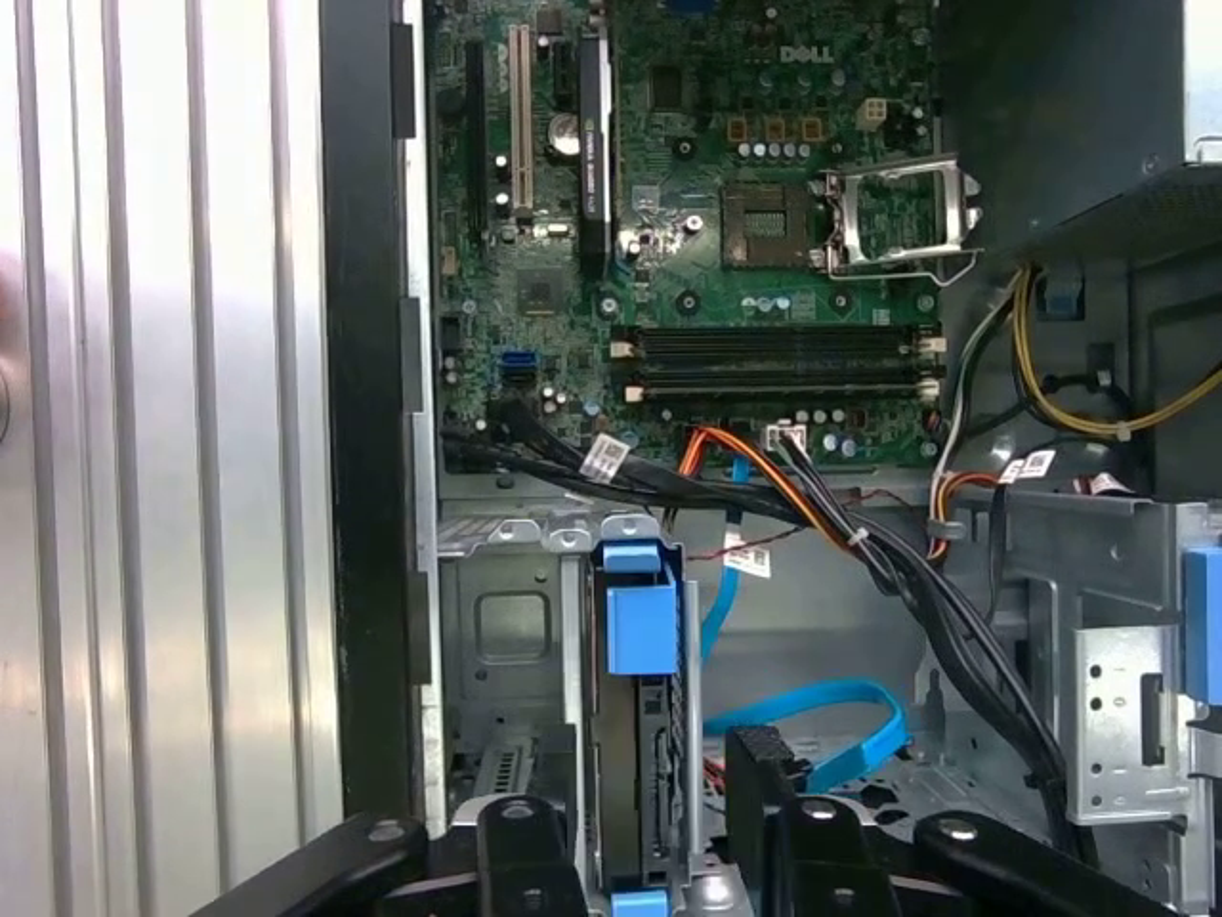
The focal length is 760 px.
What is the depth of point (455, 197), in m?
0.359
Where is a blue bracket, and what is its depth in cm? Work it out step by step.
Location: (642, 593)
Edge pixels: (639, 541), (645, 674)
Span in the image = √((645 − 639)² + (674 − 541)²) = 133 px
True span ≈ 4.0 cm
Depth = focal length × true span / span in the image = 760 × 4.0 / 133 = 22.9 cm
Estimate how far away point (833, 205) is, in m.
0.364
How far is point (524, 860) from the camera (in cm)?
9.6
